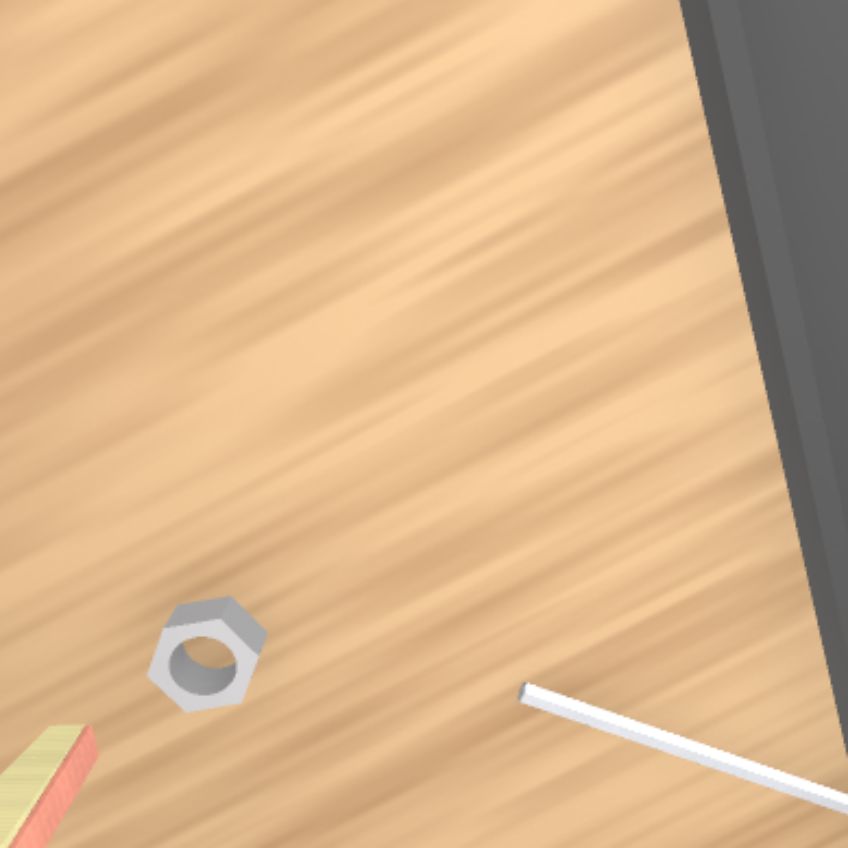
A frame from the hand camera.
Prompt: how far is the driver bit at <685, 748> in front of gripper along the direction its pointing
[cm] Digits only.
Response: 1.5

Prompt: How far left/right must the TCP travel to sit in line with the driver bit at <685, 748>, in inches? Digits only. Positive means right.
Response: 1.1

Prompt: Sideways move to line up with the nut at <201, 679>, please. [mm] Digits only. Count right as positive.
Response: -40

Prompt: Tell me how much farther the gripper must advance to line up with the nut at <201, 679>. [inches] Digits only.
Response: 0.4

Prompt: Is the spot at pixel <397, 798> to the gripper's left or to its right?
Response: left

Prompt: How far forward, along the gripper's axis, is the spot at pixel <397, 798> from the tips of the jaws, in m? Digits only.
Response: 0.012

